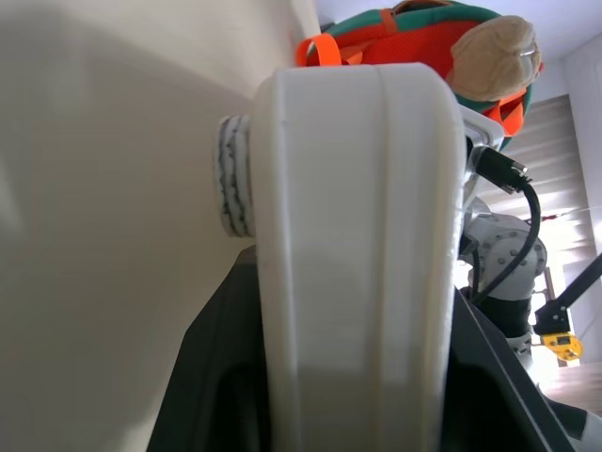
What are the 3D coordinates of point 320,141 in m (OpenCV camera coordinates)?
(0.003, -0.013, 0.057)

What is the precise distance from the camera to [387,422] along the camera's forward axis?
0.193 feet

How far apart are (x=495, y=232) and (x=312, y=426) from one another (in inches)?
11.62

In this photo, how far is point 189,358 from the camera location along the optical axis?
62 millimetres

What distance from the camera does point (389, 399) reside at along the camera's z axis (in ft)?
0.192

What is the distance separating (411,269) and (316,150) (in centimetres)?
2.4

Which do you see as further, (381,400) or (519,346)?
(519,346)

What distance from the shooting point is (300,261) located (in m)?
0.058

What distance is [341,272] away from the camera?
58 millimetres

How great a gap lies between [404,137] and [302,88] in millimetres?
18

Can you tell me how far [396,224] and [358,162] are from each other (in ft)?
0.037

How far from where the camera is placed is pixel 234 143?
65 mm

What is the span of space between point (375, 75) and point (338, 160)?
0.016m

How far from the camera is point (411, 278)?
58 mm

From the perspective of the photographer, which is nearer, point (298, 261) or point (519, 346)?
point (298, 261)

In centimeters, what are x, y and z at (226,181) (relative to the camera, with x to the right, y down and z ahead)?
(-1.3, -0.8, 6.5)

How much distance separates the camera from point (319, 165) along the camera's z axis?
57mm

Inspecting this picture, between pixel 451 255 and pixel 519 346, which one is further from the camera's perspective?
pixel 519 346

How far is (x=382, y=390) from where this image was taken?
58 millimetres

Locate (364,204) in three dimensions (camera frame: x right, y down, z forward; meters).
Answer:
(0.010, -0.003, 0.057)
